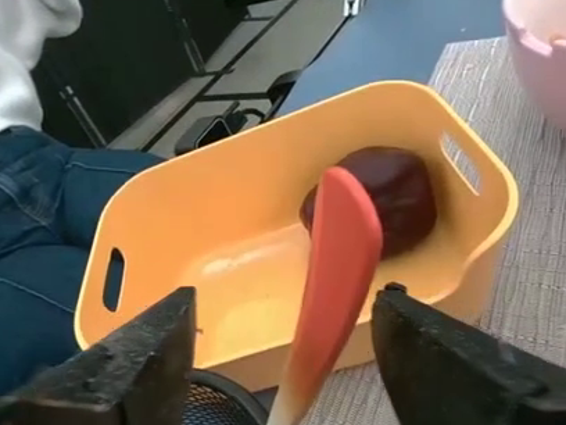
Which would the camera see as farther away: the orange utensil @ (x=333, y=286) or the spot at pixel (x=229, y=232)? The spot at pixel (x=229, y=232).
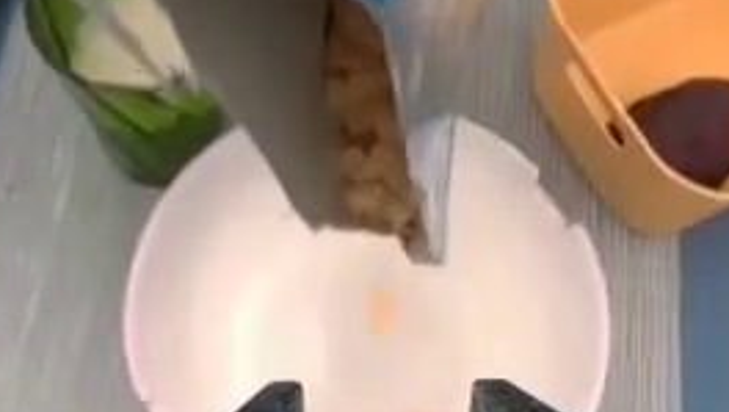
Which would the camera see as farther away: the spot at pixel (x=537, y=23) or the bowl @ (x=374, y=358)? The spot at pixel (x=537, y=23).
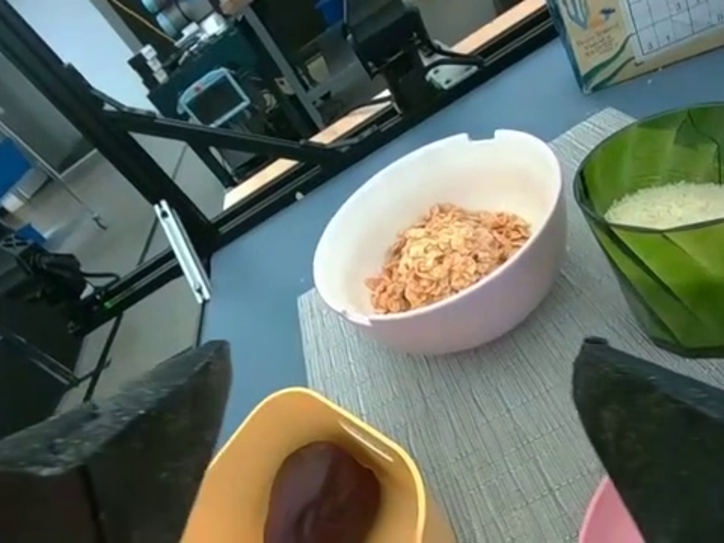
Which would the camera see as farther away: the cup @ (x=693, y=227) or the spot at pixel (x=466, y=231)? The spot at pixel (x=466, y=231).
